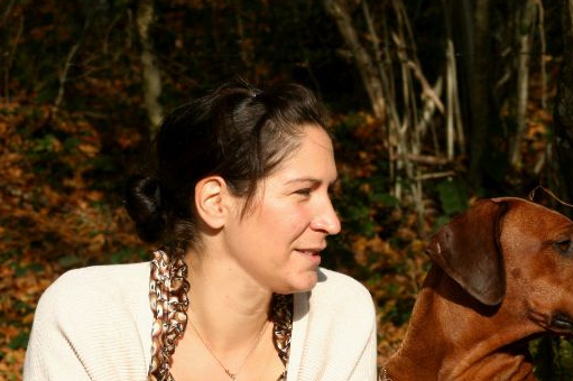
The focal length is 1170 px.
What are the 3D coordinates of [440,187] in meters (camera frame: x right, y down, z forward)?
(1.39, -0.03, 10.56)

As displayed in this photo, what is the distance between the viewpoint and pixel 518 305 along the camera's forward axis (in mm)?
4231

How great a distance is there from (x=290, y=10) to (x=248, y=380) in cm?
1015

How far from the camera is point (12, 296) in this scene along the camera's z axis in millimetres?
10111

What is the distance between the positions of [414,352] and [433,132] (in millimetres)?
6634

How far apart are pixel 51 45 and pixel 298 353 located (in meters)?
11.2

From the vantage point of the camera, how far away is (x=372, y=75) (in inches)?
422

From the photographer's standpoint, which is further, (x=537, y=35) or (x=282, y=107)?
(x=537, y=35)

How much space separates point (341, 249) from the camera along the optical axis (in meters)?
9.97

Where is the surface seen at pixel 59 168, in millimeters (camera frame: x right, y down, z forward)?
(-2469, -235, 13025)

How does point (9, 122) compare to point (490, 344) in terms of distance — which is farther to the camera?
point (9, 122)

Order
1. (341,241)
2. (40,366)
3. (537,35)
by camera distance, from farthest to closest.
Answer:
1. (537,35)
2. (341,241)
3. (40,366)

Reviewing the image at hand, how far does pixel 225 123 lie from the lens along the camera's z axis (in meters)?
3.92

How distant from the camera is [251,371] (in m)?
4.05

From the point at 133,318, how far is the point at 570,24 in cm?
213

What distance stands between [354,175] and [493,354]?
720 cm

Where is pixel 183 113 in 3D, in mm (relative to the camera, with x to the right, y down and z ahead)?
(-350, -261, 4046)

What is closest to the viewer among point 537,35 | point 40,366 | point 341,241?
point 40,366

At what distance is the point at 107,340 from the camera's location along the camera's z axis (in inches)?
148

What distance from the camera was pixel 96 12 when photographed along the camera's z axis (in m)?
14.4

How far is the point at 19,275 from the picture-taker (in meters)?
10.4

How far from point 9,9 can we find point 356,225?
4.23 meters

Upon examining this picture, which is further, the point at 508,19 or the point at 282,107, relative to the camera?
the point at 508,19
